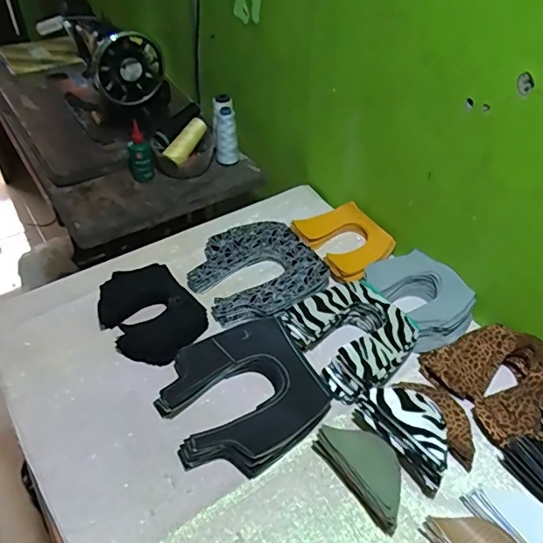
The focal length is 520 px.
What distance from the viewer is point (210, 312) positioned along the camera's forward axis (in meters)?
0.75

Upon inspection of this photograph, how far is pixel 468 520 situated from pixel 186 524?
0.976 ft

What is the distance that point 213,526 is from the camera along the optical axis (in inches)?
21.54

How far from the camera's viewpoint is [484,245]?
27.17 inches

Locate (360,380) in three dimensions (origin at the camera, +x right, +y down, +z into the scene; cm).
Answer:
(10.7, 13.1, 62.0)

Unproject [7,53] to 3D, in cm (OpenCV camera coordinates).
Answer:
(-65.5, -54.0, 128.1)

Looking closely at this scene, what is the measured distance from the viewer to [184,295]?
2.406 ft

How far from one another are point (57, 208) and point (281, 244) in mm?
441

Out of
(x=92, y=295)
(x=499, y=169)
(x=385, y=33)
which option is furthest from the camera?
(x=92, y=295)

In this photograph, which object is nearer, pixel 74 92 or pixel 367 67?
pixel 367 67

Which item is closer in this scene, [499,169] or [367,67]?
[499,169]

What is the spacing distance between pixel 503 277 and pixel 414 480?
0.966ft

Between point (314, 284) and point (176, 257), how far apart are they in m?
0.22

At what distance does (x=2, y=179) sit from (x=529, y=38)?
2231 mm

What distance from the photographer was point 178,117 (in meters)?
1.00

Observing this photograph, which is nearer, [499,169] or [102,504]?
[102,504]

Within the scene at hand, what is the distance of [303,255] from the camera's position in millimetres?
804

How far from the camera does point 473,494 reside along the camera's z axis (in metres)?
0.57

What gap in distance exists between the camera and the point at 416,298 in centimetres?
76.8

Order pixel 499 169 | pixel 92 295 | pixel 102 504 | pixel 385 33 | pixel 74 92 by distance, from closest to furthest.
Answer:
pixel 102 504 → pixel 499 169 → pixel 385 33 → pixel 92 295 → pixel 74 92

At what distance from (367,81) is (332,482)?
0.55 m

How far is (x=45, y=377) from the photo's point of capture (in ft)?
2.19

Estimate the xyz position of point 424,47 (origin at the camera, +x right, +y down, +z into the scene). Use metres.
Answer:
(0.188, -0.275, 0.635)
